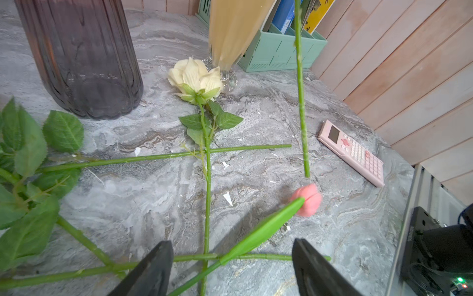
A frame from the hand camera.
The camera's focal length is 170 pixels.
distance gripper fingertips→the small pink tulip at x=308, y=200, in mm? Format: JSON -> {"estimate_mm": 160}
